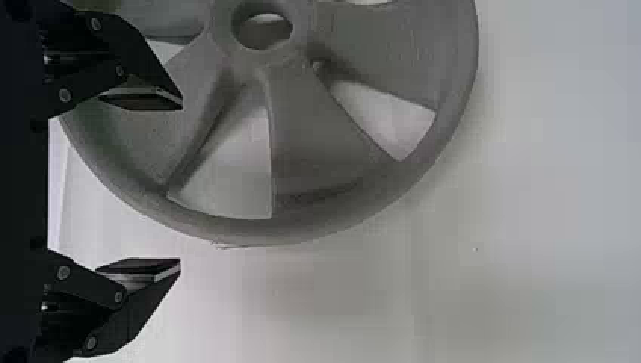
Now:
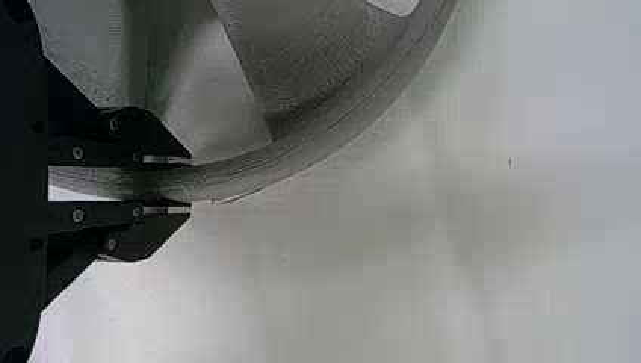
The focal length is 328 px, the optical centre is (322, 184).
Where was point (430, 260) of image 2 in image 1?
[396, 317]
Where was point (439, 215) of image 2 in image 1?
[410, 281]
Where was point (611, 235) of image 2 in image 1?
[558, 329]
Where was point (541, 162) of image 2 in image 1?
[504, 254]
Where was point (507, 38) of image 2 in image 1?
[488, 149]
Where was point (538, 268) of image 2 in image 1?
[489, 345]
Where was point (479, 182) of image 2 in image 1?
[448, 260]
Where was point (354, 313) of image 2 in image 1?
[324, 349]
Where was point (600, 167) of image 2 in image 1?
[555, 267]
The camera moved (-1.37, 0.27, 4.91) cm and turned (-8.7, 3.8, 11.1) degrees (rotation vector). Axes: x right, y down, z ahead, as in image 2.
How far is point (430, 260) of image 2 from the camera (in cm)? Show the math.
In image 1: (396, 317)
Lens distortion: small
Without the rotation = (396, 317) rotated by (8.7, -3.8, -11.1) degrees = (389, 247)
Disparity in x = 389 − 430 = -41 px
Pixels from centre = 389 − 322 = 67 px
Depth = (focal length × move right − pixels from centre × move ahead) ÷ disparity = (328 × (-1.37) − 67 × 4.91) ÷ (-41) = (-449.36 − 328.97) ÷ (-41) = -778.33 ÷ (-41) = 19.0 cm
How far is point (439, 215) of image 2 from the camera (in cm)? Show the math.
In image 1: (410, 281)
Lens distortion: small
Without the rotation = (410, 281) rotated by (8.7, -3.8, -11.1) degrees = (396, 212)
Disparity in x = 396 − 439 = -43 px
Pixels from centre = 396 − 322 = 74 px
Depth = (focal length × move right − pixels from centre × move ahead) ÷ disparity = (328 × (-1.37) − 74 × 4.91) ÷ (-43) = (-449.36 − 363.34) ÷ (-43) = -812.7 ÷ (-43) = 18.9 cm
